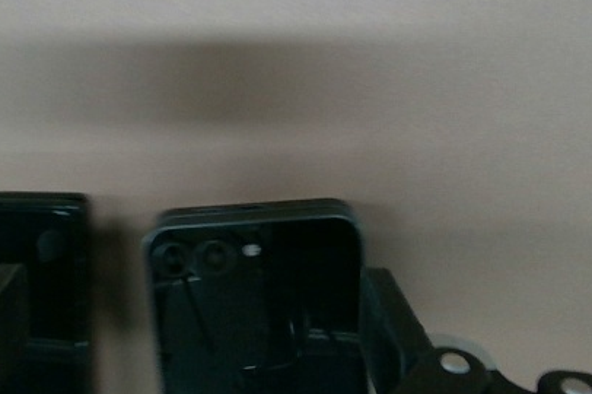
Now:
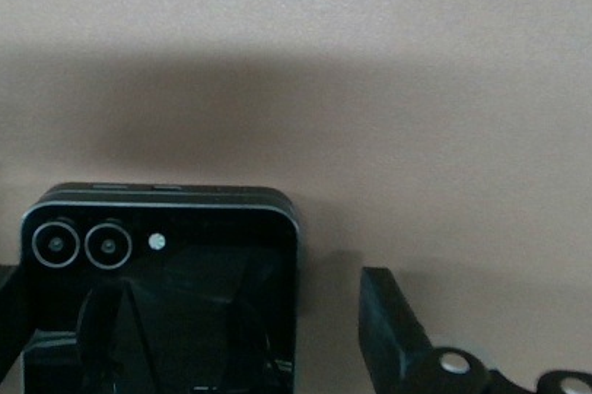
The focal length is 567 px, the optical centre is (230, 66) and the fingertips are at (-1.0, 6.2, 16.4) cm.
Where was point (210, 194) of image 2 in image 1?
[287, 208]
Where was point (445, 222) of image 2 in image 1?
[473, 182]
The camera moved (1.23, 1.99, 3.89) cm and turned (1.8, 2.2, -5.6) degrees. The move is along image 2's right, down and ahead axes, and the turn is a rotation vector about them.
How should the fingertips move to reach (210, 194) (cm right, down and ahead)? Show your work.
Same point in image 1: (287, 208)
Lens distortion: small
Without the rotation = (287, 208) rotated by (-1.8, -2.2, 5.6) degrees = (250, 231)
Parallax in x = 250 - 210 = 40 px
Pixels from centre = 250 - 230 = 20 px
Depth = (focal length · move right - pixels from centre · move ahead) / parallax = (567 · 1.23 - 20 · 3.89) / 40 = (697.41 - 77.8) / 40 = 619.61 / 40 = 15.5 cm
Right of the camera = (x - centre x) · depth / focal length = (210 - 230) · 15.5 / 567 = -0.5 cm
Down from the camera = (y - centre y) · depth / focal length = (194 - 66) · 15.5 / 567 = 3.5 cm
Offset = (right, down, depth) - fingertips = (-0.5, 3.5, 15.5) - (-1.0, 6.2, 16.4) = (0.5, -2.7, -0.9) cm
Between the fingers? no
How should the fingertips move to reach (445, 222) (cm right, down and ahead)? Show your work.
Same point in image 1: (473, 182)
Lens distortion: small
Without the rotation = (473, 182) rotated by (-1.8, -2.2, 5.6) degrees = (436, 221)
Parallax in x = 436 - 445 = -9 px, too small to triangulate
Depth ≈ 15.5 cm
Right of the camera = (x - centre x) · depth / focal length = (445 - 230) · 15.5 / 567 = 5.9 cm
Down from the camera = (y - centre y) · depth / focal length = (222 - 66) · 15.5 / 567 = 4.3 cm
Offset = (right, down, depth) - fingertips = (5.9, 4.3, 15.5) - (-1.0, 6.2, 16.4) = (6.9, -1.9, -0.9) cm
Between the fingers? no
